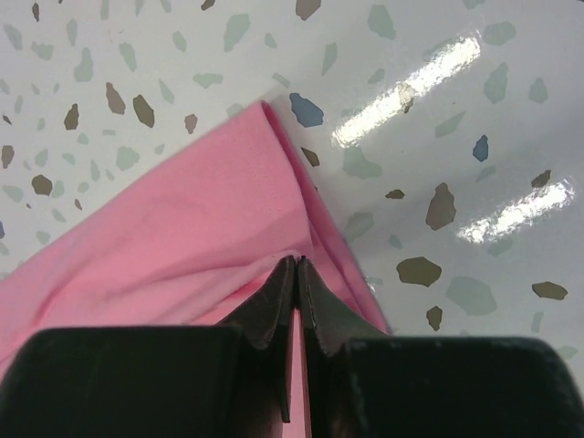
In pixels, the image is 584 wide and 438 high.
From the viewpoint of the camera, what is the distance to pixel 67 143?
9.54 inches

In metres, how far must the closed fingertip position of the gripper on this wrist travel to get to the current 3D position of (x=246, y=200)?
0.07

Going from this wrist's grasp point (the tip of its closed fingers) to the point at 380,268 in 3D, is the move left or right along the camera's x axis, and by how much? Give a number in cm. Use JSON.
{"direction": "right", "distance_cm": 4.4}

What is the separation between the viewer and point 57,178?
0.25 meters

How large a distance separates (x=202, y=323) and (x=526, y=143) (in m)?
0.21

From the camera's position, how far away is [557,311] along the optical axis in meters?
0.16

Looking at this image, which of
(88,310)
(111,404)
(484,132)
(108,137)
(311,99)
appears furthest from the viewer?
(88,310)

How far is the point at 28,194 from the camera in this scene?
0.878 feet

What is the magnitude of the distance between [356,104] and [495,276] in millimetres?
106

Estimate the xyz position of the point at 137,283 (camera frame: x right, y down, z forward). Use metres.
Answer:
(-0.113, 0.041, 0.250)

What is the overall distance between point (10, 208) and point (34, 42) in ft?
0.42

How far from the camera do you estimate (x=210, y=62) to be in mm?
193

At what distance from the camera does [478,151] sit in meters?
0.16

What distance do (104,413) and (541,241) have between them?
0.591 feet

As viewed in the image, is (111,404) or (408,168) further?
(408,168)

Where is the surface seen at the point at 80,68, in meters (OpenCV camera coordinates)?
(-0.138, -0.098, 0.224)

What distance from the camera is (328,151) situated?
183 mm

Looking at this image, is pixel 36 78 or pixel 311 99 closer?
pixel 311 99

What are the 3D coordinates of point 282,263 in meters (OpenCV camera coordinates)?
(-0.006, 0.015, 0.137)

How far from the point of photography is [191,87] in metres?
0.20

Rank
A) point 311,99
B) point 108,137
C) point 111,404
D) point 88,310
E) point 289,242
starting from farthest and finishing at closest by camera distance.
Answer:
point 88,310
point 108,137
point 289,242
point 311,99
point 111,404

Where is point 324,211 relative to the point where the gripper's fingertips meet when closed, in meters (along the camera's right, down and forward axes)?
(0.015, -0.025, 0.040)

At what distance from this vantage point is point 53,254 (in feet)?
0.89

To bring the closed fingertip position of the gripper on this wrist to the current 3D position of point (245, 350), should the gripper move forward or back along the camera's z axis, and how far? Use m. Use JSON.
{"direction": "back", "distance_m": 0.109}

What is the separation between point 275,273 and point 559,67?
14.0 cm

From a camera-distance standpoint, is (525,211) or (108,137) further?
(108,137)

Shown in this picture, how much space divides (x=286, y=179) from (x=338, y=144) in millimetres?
34
